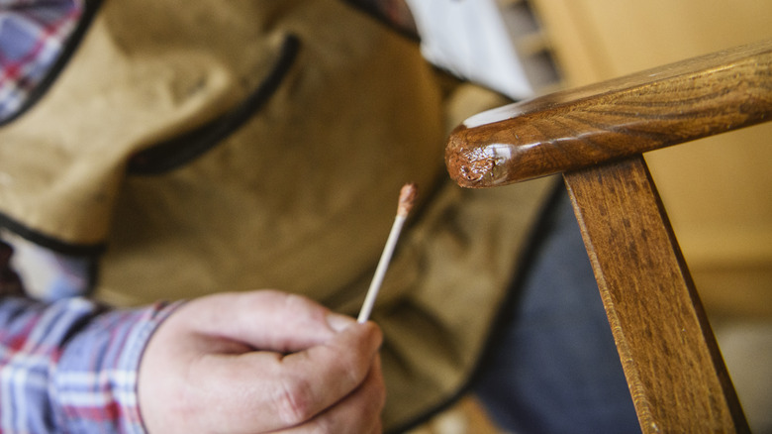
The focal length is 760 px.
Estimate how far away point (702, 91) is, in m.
0.20
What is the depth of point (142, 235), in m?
0.38
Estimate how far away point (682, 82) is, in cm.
20.1
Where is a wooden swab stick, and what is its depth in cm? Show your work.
Pixel: (389, 249)
Edge pixels: (361, 322), (412, 183)
Apparent size = sqrt((412 - 361)**2 + (322 - 183)**2) = 148 px
True size ~ 5.2 cm
Depth = focal length * true size / apparent size = 760 * 5.2 / 148 = 26.7 cm
